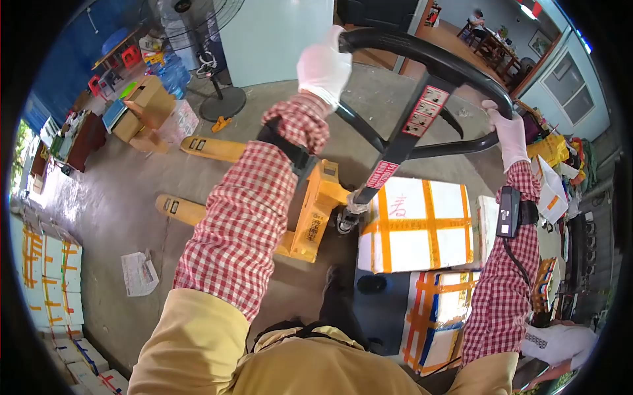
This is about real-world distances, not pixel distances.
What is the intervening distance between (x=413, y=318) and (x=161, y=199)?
1.873m

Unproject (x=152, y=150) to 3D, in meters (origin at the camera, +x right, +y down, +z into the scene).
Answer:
(-1.477, -0.467, 1.314)

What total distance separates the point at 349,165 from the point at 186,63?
2210 millimetres

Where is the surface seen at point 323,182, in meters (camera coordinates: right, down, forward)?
(0.022, -0.095, 0.946)

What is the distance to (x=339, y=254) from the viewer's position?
122.1cm

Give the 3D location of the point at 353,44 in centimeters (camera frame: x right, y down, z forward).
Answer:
(4.5, -20.5, 20.0)

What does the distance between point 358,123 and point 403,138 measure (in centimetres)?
9.6

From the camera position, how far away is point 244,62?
143.6cm

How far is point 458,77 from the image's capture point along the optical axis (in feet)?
0.631

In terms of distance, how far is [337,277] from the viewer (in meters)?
1.173

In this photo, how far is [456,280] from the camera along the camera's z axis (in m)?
0.818

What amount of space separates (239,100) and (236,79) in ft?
0.841

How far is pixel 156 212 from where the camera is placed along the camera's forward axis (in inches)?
44.83

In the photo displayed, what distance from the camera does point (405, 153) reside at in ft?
1.329

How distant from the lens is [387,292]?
1.138 meters

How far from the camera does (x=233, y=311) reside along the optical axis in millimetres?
160

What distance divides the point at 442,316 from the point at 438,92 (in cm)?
100.5

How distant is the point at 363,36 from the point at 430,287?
3.622 ft
